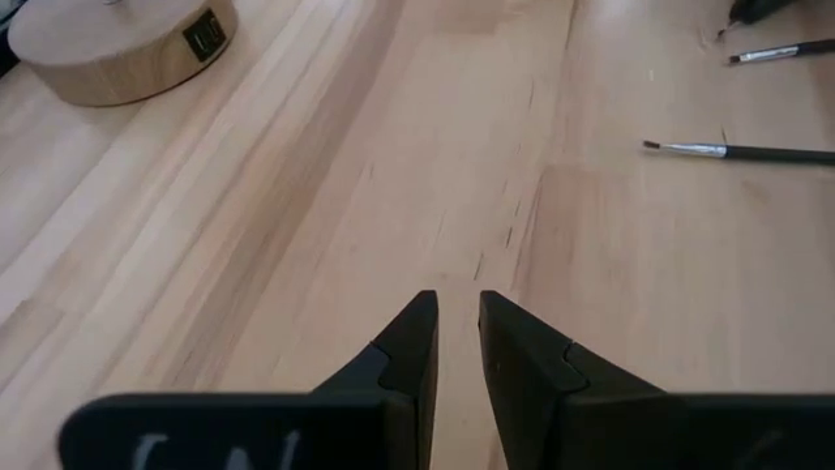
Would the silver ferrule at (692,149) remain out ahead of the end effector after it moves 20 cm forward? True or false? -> false
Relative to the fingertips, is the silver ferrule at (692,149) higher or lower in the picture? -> higher
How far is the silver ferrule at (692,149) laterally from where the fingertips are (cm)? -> 12.9 cm to the right
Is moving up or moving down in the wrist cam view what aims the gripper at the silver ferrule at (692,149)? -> up
